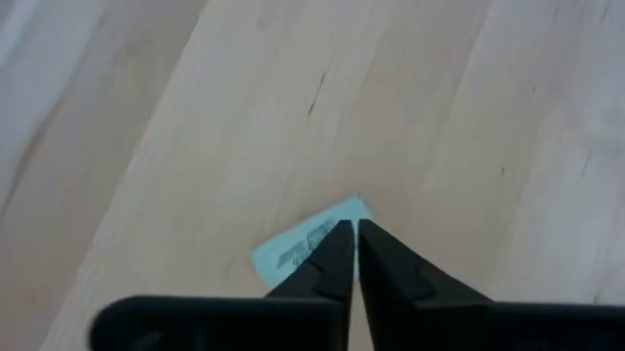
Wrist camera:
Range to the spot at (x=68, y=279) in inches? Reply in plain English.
About 6.1 inches.
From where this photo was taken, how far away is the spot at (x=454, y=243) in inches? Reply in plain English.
Estimated at 6.3 inches.
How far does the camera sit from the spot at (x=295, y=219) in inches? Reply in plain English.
Looks like 6.3 inches.
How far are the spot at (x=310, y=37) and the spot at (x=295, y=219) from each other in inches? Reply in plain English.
They're about 3.9 inches apart.
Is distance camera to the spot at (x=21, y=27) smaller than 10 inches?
yes
